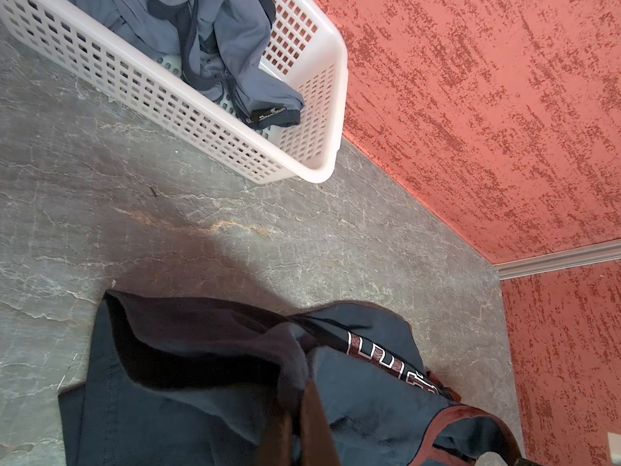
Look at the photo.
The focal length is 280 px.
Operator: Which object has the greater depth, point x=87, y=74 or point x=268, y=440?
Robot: point x=87, y=74
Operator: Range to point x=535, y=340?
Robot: 78.0 centimetres
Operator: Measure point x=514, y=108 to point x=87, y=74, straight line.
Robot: 58.4 centimetres
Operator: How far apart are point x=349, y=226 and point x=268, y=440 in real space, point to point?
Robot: 42.6 centimetres
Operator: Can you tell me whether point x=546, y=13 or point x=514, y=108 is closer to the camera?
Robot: point x=546, y=13
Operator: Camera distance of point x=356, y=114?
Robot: 53.3 centimetres
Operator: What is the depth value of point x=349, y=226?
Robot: 48.3 centimetres
